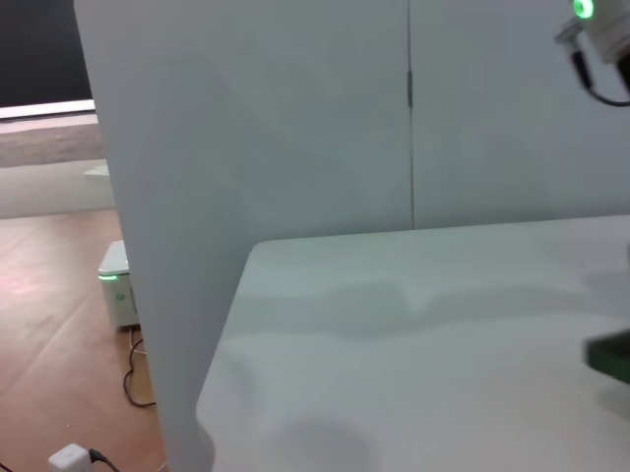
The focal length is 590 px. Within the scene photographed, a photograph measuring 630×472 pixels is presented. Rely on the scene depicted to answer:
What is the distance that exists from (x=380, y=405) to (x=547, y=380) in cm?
12.8

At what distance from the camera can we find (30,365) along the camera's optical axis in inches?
79.19

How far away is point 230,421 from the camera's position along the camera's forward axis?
40.9 cm

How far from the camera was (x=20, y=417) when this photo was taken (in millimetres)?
1746

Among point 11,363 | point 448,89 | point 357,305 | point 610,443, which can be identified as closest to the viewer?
point 610,443

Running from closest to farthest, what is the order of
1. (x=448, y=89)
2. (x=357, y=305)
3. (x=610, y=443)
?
(x=610, y=443) < (x=357, y=305) < (x=448, y=89)

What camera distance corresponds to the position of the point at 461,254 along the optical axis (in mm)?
672

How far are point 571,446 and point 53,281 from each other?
2.629m

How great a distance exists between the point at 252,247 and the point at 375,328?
28.7 centimetres

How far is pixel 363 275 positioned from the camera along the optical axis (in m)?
0.627

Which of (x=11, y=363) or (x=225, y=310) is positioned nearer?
(x=225, y=310)

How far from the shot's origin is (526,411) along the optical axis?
40.8cm

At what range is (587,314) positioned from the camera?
0.532 meters

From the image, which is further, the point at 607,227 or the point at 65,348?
the point at 65,348

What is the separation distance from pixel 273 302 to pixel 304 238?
198 mm

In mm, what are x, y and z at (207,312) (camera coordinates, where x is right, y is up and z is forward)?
(-153, -100, 797)

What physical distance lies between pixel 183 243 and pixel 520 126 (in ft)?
1.456

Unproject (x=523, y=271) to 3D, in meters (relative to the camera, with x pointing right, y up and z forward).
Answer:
(0.209, -0.036, 0.621)

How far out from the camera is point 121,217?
2.465 feet

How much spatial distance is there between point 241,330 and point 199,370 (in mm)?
332

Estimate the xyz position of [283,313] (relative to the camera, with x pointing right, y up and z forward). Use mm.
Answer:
(-35, -71, 554)

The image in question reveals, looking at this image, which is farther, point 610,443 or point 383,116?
point 383,116

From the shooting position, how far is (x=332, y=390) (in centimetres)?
43.7
